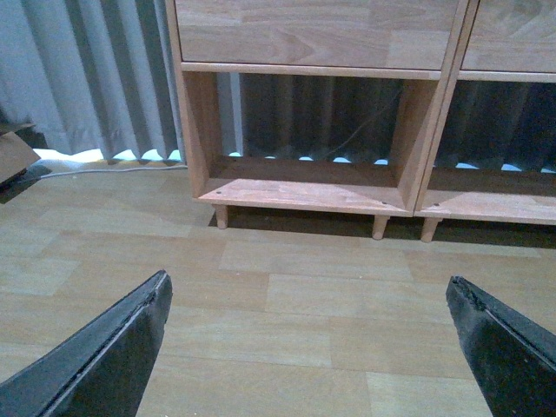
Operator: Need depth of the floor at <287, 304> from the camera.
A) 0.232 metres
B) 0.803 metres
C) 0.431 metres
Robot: B
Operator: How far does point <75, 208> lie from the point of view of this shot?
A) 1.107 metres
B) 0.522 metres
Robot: A
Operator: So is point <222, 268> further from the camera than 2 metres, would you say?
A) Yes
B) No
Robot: B
